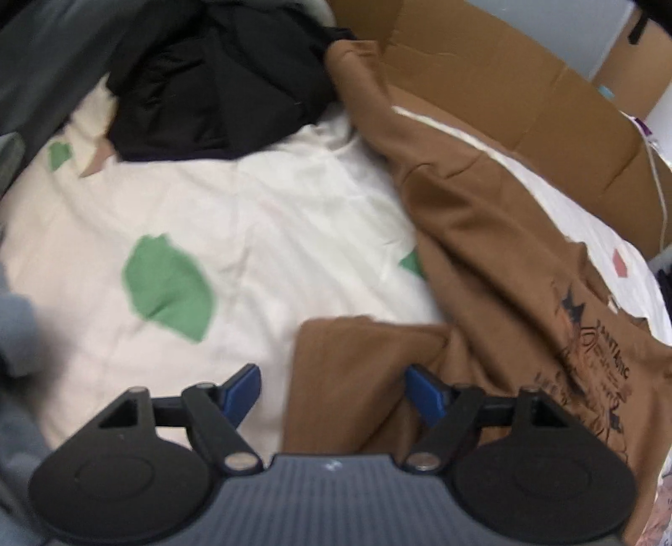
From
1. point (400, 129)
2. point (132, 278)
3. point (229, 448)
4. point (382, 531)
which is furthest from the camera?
point (400, 129)

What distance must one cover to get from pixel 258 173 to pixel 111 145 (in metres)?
0.142

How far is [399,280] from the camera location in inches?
7.29

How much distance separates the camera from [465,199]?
6.83 inches

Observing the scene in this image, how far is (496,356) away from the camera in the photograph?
6.05 inches

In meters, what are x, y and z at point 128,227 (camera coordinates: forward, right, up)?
(0.158, -0.128, 0.041)

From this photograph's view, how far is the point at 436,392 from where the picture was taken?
0.103m

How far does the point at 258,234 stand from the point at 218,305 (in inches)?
1.97

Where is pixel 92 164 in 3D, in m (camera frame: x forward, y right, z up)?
(0.184, -0.204, 0.109)

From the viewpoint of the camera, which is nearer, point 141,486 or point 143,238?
point 141,486

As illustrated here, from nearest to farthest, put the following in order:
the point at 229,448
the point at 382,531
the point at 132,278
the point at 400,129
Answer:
1. the point at 382,531
2. the point at 229,448
3. the point at 132,278
4. the point at 400,129

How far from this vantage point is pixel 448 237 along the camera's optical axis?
17.7 centimetres

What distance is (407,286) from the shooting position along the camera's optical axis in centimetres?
18.4

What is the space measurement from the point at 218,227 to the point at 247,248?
0.023 metres

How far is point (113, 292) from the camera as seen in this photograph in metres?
0.143

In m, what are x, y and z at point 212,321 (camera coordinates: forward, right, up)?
(0.145, -0.061, -0.013)

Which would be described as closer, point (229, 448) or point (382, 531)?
point (382, 531)

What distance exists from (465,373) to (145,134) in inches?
10.71

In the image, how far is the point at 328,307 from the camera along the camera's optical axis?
165 millimetres

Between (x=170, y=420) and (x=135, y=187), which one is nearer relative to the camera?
(x=170, y=420)

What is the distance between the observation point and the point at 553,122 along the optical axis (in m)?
0.372

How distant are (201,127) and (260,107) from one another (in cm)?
4.9

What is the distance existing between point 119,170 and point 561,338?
0.319 m
